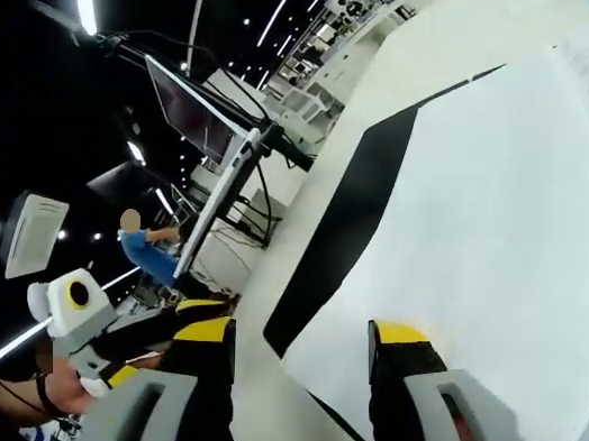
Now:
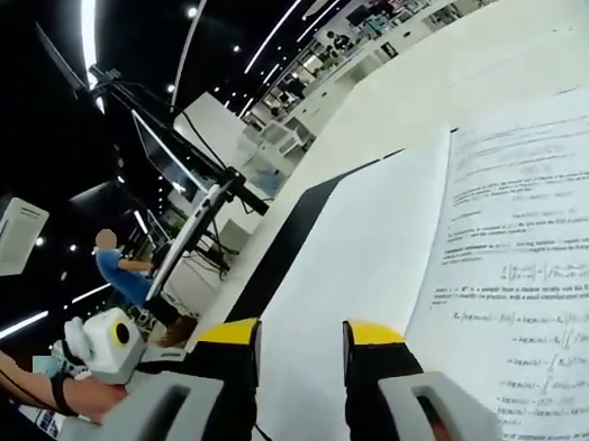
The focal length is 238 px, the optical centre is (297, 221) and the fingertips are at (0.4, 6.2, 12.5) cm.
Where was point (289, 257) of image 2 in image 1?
[374, 200]
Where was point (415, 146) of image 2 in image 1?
[514, 62]
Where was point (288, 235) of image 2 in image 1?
[360, 177]
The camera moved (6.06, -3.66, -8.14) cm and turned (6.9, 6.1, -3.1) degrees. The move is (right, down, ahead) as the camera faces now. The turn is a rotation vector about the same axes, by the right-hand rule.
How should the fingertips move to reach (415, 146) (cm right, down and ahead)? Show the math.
Match in image 1: (514, 62)
Lens distortion: too large to triangulate
Depth by eye ≈ 22.8 cm
Right of the camera ≈ 12.9 cm
Down from the camera ≈ -8.2 cm
From the fingertips = (right, down, depth) - fingertips = (12.9, -8.2, 22.8) - (0.4, 6.2, 12.5) = (12.5, -14.4, 10.3) cm
If I closed now, would that point be between the fingertips? no
